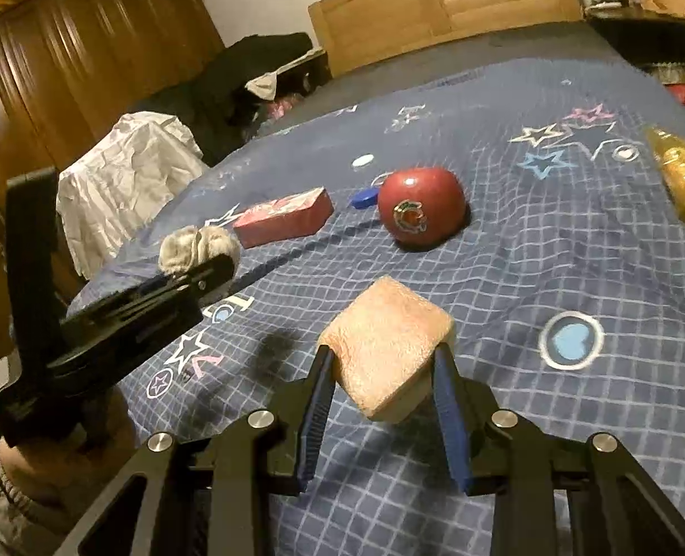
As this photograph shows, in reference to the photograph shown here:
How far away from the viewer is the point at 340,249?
0.360m

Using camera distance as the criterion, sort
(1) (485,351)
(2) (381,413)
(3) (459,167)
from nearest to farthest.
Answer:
1. (2) (381,413)
2. (1) (485,351)
3. (3) (459,167)

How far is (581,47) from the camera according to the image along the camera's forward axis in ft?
2.254

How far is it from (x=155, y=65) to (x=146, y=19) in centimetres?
39.6

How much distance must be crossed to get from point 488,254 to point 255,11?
2513 mm

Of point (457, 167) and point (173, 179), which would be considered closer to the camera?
point (457, 167)

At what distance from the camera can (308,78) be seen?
176.2 centimetres

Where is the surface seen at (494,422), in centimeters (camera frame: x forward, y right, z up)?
(7.0, 3.5, -3.5)

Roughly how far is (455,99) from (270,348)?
0.621 meters

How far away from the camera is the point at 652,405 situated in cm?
10.4

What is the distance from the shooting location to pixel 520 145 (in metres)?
0.354

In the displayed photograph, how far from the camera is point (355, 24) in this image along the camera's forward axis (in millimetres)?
1599

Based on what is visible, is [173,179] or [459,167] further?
[173,179]

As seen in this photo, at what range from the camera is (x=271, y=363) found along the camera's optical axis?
0.268m

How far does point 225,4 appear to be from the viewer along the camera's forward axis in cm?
183.3

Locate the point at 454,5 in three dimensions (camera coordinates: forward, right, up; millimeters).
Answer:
(1270, 523, 1388)

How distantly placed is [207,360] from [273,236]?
192 mm

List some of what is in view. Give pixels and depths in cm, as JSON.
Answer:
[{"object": "sponge", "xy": [386, 368], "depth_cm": 11.8}, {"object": "bedspread", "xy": [607, 265], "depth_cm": 17.5}, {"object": "red apple", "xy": [421, 208], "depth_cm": 27.6}]
